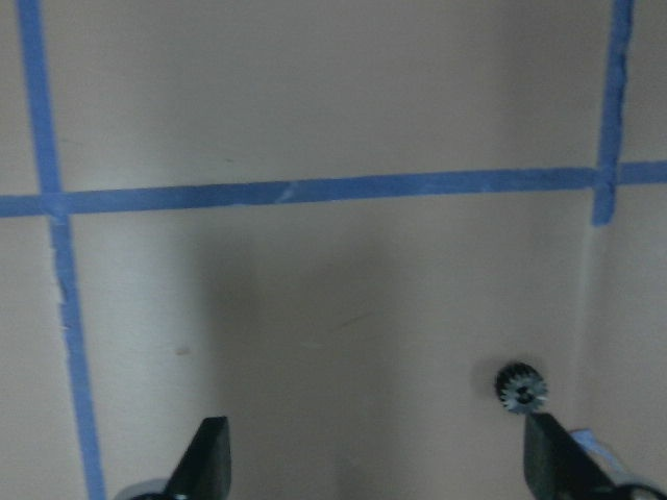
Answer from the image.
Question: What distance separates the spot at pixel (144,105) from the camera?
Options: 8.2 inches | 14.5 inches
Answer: 8.2 inches

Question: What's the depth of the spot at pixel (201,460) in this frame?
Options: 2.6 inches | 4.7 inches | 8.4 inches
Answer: 4.7 inches

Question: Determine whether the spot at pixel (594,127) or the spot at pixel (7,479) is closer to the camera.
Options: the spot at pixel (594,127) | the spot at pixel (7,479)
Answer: the spot at pixel (594,127)

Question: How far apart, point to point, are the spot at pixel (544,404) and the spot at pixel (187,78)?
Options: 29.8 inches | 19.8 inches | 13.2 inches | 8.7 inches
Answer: 8.7 inches

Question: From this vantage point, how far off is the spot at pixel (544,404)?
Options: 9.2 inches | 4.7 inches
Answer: 9.2 inches

